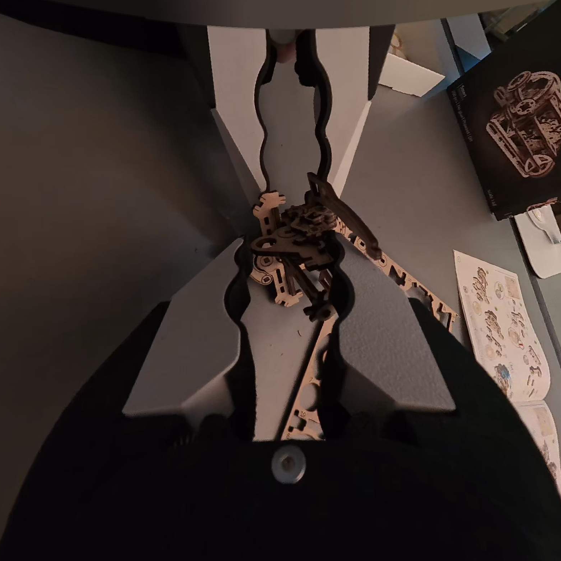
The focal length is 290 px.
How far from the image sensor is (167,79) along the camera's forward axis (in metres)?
0.180

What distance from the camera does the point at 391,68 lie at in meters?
0.277

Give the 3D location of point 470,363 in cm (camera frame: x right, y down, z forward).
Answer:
(4.8, 2.0, 7.2)

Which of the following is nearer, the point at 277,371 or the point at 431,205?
the point at 277,371

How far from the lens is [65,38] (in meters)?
0.156

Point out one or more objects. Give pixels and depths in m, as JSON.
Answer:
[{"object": "white stand", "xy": [544, 246], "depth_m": 0.424}, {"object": "model", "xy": [291, 246], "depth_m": 0.136}, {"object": "black kit box", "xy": [544, 105], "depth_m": 0.296}]

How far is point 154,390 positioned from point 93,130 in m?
0.153

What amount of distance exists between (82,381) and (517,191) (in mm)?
457

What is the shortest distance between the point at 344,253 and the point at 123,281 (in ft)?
0.359

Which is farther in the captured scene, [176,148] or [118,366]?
[176,148]

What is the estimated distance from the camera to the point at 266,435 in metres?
0.168

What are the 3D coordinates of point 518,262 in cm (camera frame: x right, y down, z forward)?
(32.4, -2.5, 37.5)

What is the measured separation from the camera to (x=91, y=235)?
0.146 m

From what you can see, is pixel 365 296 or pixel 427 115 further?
pixel 427 115

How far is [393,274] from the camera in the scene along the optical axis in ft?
0.807

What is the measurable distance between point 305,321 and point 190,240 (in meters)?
0.089

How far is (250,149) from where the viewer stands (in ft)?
0.450

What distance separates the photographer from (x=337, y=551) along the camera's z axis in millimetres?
43
